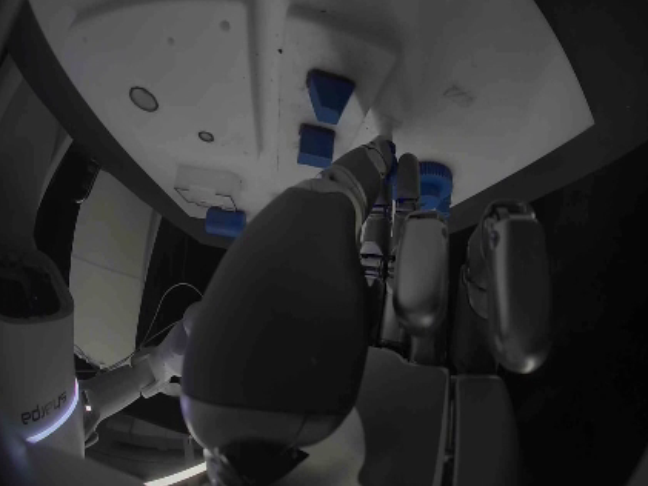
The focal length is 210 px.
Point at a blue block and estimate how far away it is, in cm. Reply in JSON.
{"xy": [328, 94], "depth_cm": 9.1}
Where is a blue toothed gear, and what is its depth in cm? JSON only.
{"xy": [436, 182], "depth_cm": 17.0}
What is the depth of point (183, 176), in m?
0.187
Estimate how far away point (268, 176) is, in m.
0.206
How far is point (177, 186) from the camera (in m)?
0.185
